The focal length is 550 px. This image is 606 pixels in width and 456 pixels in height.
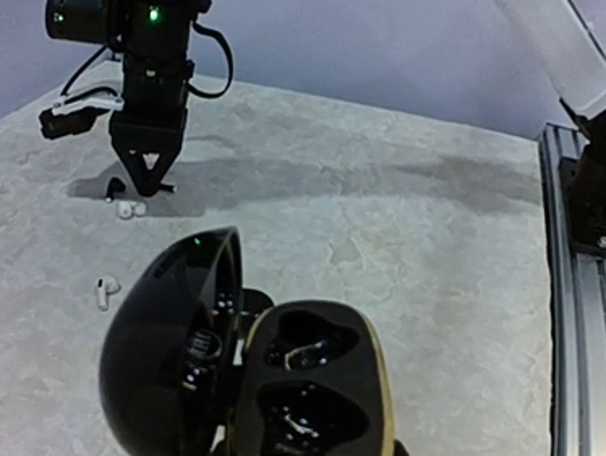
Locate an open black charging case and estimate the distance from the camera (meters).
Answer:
(305, 424), 0.075 meters

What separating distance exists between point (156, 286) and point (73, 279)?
1.300 feet

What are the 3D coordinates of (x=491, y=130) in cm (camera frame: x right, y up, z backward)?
(28.3, 14.3, -78.5)

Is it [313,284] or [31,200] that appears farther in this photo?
[31,200]

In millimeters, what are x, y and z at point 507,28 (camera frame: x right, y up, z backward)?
(285, 272, -694)

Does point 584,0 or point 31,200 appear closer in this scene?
point 31,200

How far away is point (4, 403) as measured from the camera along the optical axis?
1.097 ft

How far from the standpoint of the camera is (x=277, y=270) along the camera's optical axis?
1.552 ft

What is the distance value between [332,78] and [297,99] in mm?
94

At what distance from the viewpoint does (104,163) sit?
597 mm

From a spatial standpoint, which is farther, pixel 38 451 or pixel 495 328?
pixel 495 328

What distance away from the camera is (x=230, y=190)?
568 millimetres

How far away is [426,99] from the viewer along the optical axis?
791 millimetres

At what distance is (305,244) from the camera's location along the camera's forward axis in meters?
0.506

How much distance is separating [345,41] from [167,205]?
406mm

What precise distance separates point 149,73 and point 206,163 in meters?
0.175

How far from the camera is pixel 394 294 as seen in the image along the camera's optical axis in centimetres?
45.6

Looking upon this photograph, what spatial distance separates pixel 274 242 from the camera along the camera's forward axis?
50.3 cm
